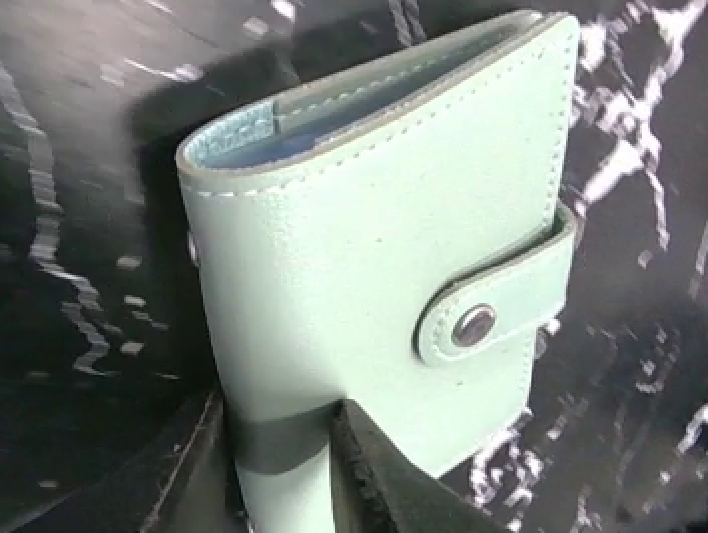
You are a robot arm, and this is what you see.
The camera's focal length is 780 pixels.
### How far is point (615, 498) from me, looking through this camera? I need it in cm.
31.4

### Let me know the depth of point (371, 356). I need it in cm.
14.0

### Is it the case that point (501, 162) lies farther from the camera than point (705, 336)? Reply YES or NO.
NO

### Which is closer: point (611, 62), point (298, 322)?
point (298, 322)

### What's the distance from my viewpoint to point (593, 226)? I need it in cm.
20.0

